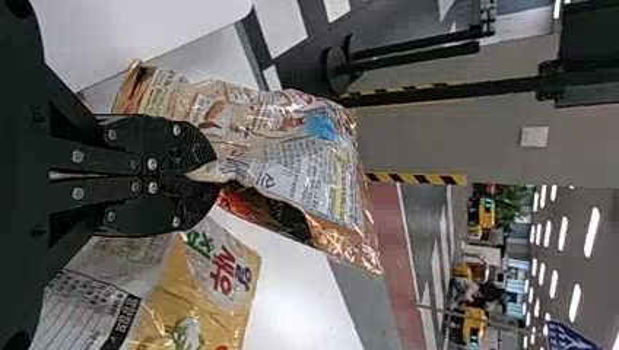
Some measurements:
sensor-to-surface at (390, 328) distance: 361 cm
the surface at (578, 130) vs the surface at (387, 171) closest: The surface at (578, 130)
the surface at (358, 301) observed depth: 276 cm
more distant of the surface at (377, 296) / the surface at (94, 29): The surface at (377, 296)
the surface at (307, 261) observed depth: 59 cm
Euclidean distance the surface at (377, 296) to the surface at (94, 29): 331 cm
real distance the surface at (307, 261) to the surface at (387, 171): 188 cm
